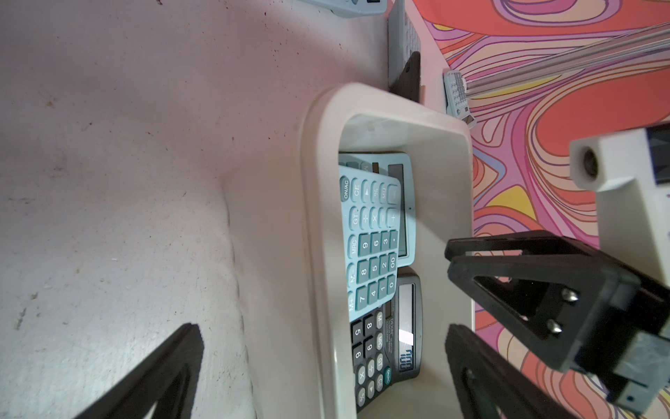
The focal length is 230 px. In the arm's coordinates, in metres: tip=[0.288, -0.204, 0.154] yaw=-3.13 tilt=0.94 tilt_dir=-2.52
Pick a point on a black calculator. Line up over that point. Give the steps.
Black calculator: pixel (387, 332)
Where the gripper would land: (316, 328)
Error right in the picture ~ 0.164 m
Error up in the picture ~ -0.080 m
Picture right, in the arm's axes = (cos(yaw), sin(yaw)) = (cos(-3.13), sin(-3.13)) = (-1.000, -0.012)
Picture up, in the arm's axes = (-sin(yaw), cos(yaw)) = (0.012, -1.000)
Move = error right * picture right + error up * picture up = 0.164 * (-1.000, -0.012) + (-0.080) * (0.012, -1.000) = (-0.165, 0.078) m
New position = tip + move = (0.288, -0.204) + (-0.165, 0.078) = (0.123, -0.126) m
Distance to move = sqrt((-0.165)**2 + 0.078**2) = 0.183 m
Already lined up (within 0.02 m)? 0.183 >= 0.02, so no
